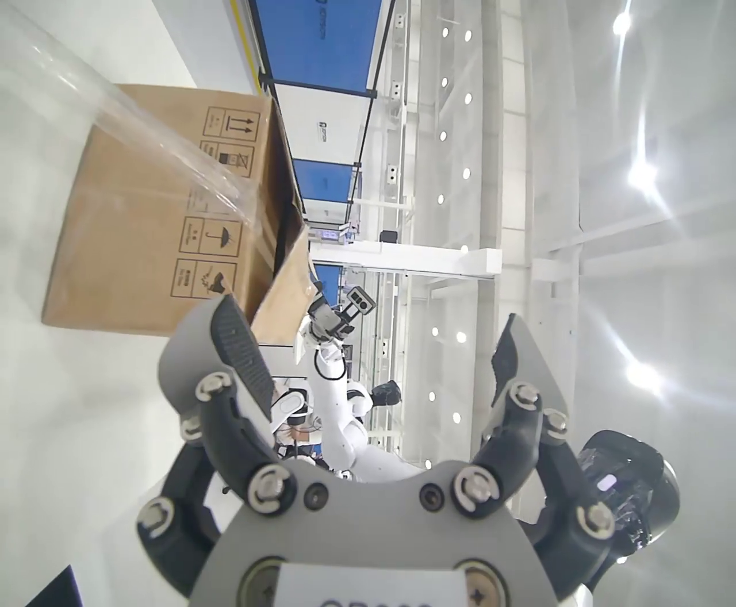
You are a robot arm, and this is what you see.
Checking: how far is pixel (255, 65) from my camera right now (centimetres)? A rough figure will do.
240 centimetres.
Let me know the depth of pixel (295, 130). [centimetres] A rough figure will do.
It's 332 centimetres away.
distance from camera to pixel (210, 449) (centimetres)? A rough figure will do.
7 centimetres, roughly.
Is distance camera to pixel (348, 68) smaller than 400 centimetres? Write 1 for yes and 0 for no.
1
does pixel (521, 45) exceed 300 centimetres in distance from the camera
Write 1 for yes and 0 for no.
1
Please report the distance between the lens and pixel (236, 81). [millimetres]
Depth: 2110 millimetres.
